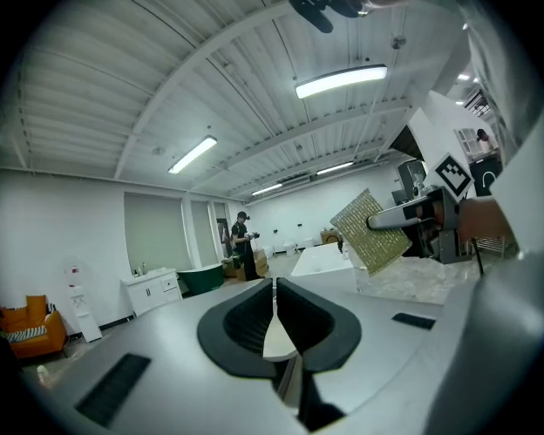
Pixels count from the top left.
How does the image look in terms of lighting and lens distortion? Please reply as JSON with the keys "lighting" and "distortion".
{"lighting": "bright overhead strip lights", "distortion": "strong fisheye curve with dark corners"}

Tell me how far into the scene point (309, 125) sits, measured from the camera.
Roughly 210 cm.

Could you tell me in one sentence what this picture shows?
A wide-angle view past a dark gripper shows a large white room with a ribbed ceiling, long ceiling lights, a person in dark clothes standing in the background, and assorted furniture around the edges.

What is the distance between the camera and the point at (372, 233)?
The camera is 18 cm from the point at (372, 233).

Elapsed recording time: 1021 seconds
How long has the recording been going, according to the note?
1021 seconds

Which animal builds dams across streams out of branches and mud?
The beaver

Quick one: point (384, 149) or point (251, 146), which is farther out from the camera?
Point (384, 149) is farther.

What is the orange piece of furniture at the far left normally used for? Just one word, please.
Sitting

